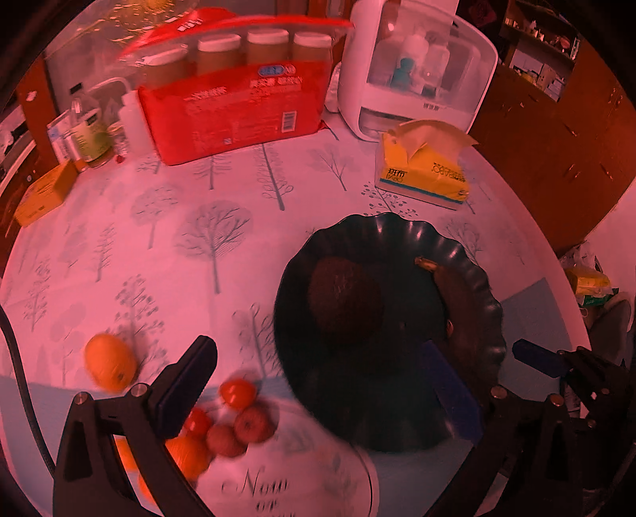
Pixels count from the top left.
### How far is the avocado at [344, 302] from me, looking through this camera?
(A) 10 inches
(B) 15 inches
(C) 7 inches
(C) 7 inches

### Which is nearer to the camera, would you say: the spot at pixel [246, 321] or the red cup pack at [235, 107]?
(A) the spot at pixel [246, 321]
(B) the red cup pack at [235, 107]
(A) the spot at pixel [246, 321]

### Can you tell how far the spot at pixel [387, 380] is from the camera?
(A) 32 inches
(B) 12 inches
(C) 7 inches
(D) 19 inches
(C) 7 inches

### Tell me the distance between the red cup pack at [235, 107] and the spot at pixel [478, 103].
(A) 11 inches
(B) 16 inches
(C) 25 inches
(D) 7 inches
(B) 16 inches

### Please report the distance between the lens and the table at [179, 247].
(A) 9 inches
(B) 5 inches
(A) 9 inches

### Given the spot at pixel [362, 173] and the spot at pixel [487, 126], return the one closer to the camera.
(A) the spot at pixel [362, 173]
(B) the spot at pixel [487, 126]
(A) the spot at pixel [362, 173]

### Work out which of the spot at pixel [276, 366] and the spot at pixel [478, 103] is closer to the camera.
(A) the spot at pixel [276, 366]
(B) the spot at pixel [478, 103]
(A) the spot at pixel [276, 366]

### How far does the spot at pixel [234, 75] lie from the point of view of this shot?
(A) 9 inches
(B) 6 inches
(A) 9 inches

